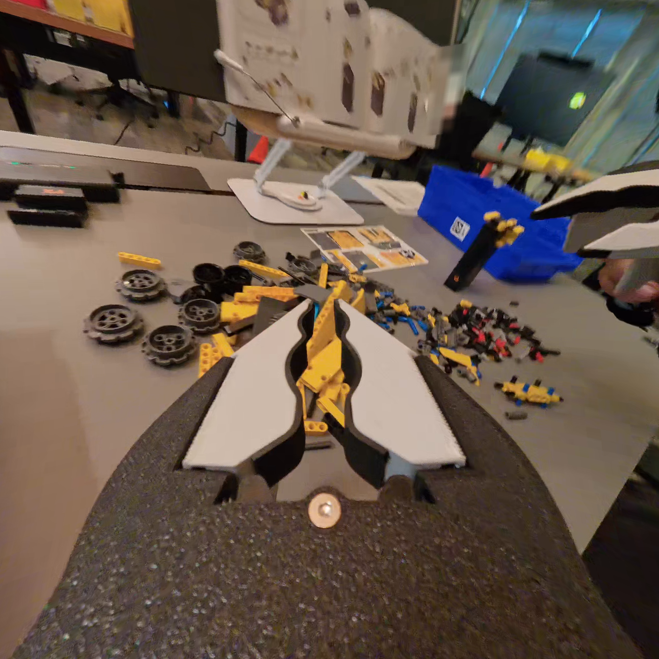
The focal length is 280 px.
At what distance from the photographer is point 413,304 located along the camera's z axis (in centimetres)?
38.8

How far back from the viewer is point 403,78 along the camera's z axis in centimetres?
41.0

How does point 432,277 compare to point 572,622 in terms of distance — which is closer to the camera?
point 572,622

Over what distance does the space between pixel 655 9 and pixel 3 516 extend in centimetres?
784.3

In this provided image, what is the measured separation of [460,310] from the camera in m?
0.399

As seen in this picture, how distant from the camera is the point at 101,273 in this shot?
270 millimetres

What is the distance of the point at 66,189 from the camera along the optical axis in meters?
0.320

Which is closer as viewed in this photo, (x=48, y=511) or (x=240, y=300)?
(x=48, y=511)

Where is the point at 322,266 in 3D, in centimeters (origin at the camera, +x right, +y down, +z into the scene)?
(-1.0, -8.4, 37.3)

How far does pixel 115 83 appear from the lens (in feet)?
8.659

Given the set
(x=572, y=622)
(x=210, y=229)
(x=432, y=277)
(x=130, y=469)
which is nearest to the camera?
(x=572, y=622)

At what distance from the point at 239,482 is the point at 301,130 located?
40.3 cm

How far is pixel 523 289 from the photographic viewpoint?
52.4 centimetres

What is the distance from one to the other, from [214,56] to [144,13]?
0.060 meters

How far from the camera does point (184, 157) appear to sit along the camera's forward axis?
1.767 feet

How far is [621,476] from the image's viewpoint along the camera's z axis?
0.266m

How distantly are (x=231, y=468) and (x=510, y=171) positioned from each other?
255.63 inches

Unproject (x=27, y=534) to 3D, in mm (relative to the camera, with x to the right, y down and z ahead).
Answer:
(-149, 101, 137)

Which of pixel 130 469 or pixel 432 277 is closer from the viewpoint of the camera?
pixel 130 469

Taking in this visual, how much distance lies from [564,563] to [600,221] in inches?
10.77

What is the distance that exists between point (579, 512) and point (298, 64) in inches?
20.27

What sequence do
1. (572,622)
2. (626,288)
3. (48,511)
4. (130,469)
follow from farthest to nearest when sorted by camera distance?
(626,288), (48,511), (130,469), (572,622)

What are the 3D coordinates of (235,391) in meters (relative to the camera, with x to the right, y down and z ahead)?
(-0.027, 0.018, 0.082)
